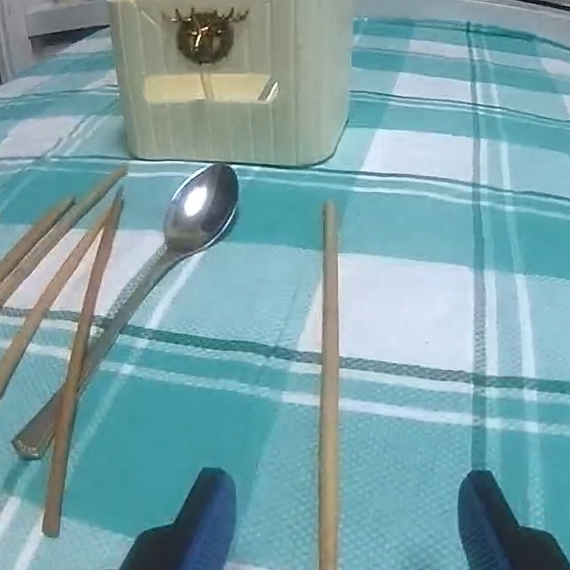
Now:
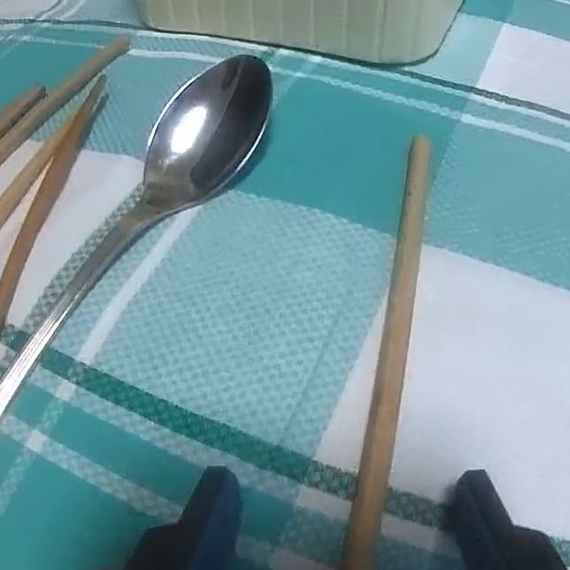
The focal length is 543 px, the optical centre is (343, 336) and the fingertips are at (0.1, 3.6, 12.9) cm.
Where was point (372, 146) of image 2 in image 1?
[301, 210]
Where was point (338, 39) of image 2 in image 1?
[269, 154]
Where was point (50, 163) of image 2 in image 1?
[97, 238]
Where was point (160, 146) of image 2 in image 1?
[178, 213]
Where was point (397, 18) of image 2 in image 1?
[305, 136]
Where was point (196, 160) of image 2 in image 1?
[204, 217]
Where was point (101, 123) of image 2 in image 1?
[124, 216]
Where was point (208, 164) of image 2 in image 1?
[211, 219]
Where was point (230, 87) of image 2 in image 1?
[213, 182]
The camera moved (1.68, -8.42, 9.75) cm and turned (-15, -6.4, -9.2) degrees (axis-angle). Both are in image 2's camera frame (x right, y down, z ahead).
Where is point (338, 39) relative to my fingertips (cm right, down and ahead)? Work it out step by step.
Match in image 1: (269, 154)
Lens distortion: too large to triangulate
Depth by eye ≈ 20.8 cm
Right of the camera ≈ -0.2 cm
Down from the camera ≈ -12.7 cm
From the fingertips = (right, down, depth) − fingertips = (-0.2, -12.7, 20.8) − (0.1, 3.6, 12.9) = (-0.3, -16.3, 7.9) cm
Between the fingers? no
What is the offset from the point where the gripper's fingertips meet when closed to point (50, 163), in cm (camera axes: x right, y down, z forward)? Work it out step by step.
Match in image 1: (97, 238)
Lens distortion: too large to triangulate
Depth by eye ≈ 17.6 cm
Right of the camera ≈ -11.1 cm
Down from the camera ≈ -6.5 cm
From the fingertips = (right, down, depth) − fingertips = (-11.1, -6.5, 17.6) − (0.1, 3.6, 12.9) = (-11.2, -10.1, 4.7) cm
Between the fingers? no
